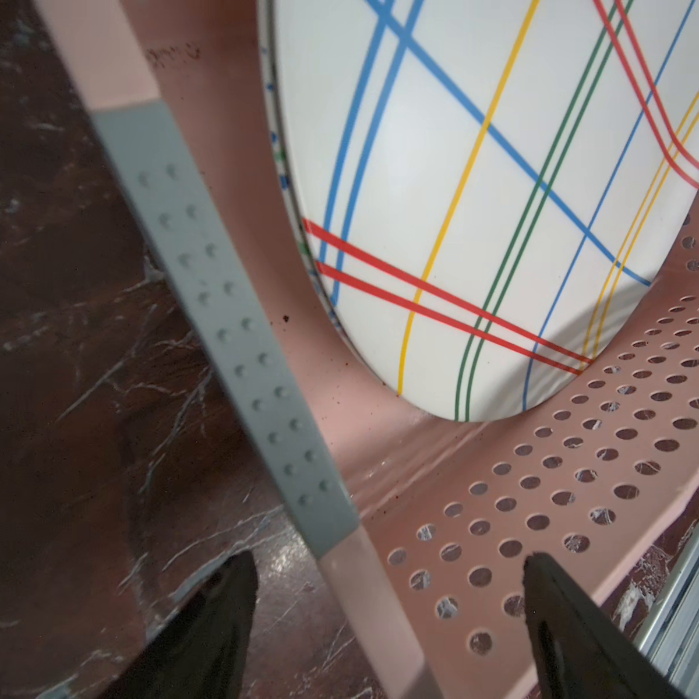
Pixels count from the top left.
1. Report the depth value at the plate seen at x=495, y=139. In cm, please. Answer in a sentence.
The distance from the camera to the plate is 12.2 cm.
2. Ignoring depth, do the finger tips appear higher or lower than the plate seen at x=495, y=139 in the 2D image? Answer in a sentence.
In the 2D image, the finger tips appear lower than the plate seen at x=495, y=139.
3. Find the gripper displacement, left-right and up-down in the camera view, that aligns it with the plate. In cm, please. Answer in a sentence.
The end effector points straight at the plate after shifting 3.4 cm right and 8.7 cm up.
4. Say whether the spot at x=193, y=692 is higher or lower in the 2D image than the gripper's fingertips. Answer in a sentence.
In the 2D image, the spot at x=193, y=692 appears lower than the gripper's fingertips.
